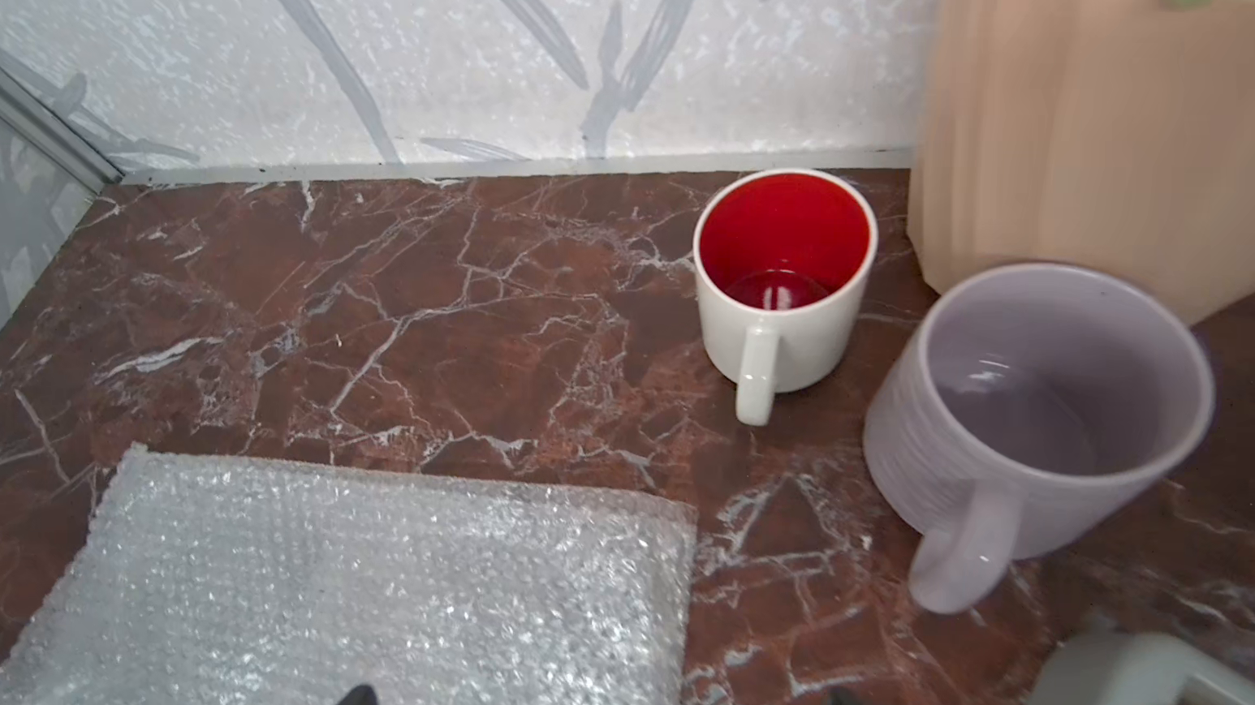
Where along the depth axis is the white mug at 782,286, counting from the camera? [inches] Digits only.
13.1
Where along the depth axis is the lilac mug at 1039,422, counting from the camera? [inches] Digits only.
10.9
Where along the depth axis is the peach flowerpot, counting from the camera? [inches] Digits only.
7.3
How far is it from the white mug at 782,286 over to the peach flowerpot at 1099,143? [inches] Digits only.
6.3
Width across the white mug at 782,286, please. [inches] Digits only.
2.9
